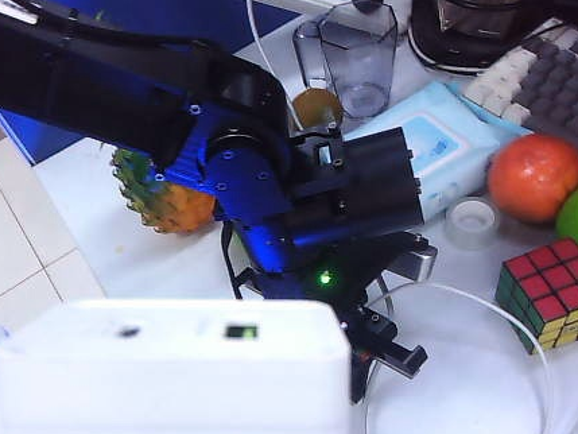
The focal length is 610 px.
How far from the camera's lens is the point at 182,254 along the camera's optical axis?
0.61 metres

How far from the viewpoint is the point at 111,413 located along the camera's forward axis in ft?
0.25

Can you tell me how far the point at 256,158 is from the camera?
30.3cm

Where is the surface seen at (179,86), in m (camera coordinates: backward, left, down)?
(-0.285, 0.051, -0.061)

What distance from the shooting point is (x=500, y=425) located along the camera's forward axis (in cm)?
46.5

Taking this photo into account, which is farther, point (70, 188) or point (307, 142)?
point (70, 188)

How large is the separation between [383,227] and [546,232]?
0.865ft

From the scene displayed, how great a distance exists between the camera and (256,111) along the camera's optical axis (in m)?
0.30

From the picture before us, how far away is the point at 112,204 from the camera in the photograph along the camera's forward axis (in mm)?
666

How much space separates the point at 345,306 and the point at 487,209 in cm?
21.7

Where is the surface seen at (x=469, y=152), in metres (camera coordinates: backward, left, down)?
(-0.571, -0.163, -0.058)

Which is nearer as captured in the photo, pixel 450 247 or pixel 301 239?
pixel 301 239

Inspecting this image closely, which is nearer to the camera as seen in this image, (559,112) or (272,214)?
(272,214)

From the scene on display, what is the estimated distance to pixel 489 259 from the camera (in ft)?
1.81

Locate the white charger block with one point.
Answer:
(174,369)

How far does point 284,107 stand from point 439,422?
288mm

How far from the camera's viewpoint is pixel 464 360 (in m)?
0.50

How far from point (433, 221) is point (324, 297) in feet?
0.74
